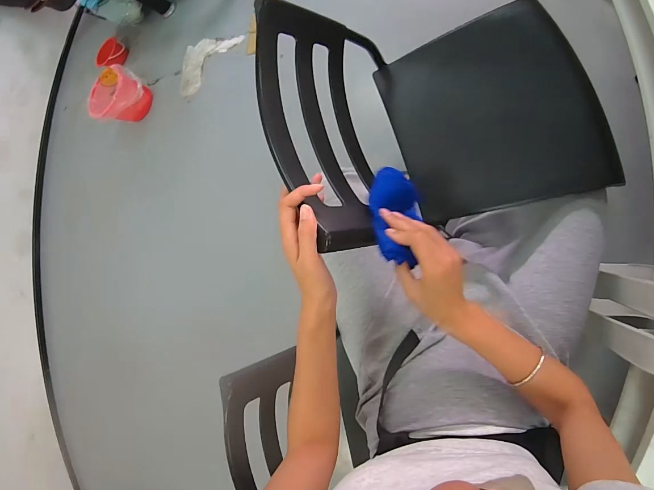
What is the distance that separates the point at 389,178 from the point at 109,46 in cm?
184.8

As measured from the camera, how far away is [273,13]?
400mm

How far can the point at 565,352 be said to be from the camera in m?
0.439

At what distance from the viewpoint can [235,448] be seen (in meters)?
0.425

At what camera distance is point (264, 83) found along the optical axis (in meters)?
0.419

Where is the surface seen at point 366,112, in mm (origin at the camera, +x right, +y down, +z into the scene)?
(154, -510, 1274)

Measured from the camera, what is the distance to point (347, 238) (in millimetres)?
387

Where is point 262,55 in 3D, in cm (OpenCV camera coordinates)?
(-8.4, -25.4, 41.2)

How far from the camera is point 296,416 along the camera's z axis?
39.2 cm

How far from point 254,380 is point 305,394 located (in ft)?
0.294

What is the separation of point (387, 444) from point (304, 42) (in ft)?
1.890

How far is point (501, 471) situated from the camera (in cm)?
23.7

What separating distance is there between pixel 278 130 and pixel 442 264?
255 mm

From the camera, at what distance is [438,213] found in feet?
1.997

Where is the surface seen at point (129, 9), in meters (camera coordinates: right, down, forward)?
(-0.925, -1.133, 1.184)

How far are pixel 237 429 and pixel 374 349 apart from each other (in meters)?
0.242

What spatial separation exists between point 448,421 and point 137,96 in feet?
5.313

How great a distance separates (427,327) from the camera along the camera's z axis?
53.3 centimetres
